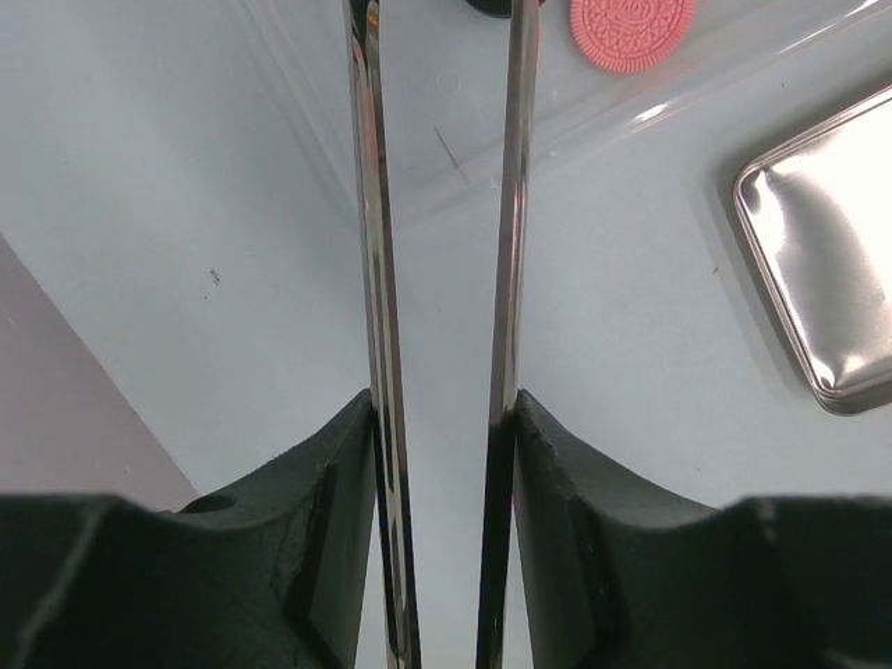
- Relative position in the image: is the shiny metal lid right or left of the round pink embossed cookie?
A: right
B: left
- A
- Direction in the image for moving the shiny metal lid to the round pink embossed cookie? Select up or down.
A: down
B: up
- B
